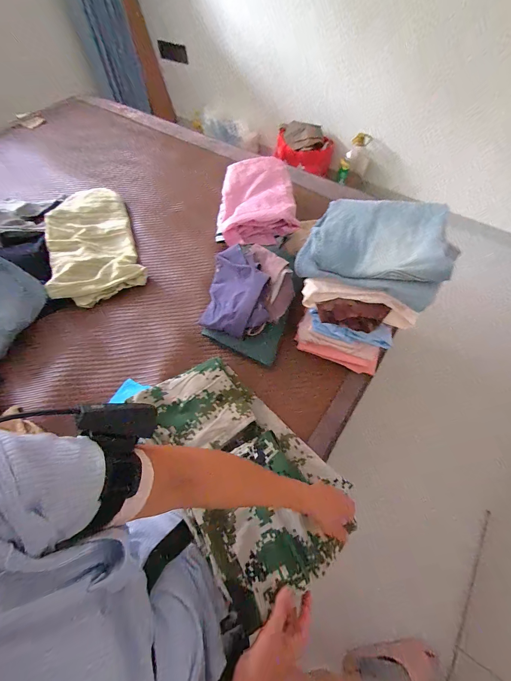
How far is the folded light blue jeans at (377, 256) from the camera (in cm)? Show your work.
Opposite edges: (296, 256), (457, 256)
Actual span ≈ 29.9 cm
Span in the image = 457 − 296 = 161 px
Focal length ≈ 280 px
Distance = focal length × actual span ÷ span in the image = 280 × 29.9 ÷ 161 = 52.0 cm
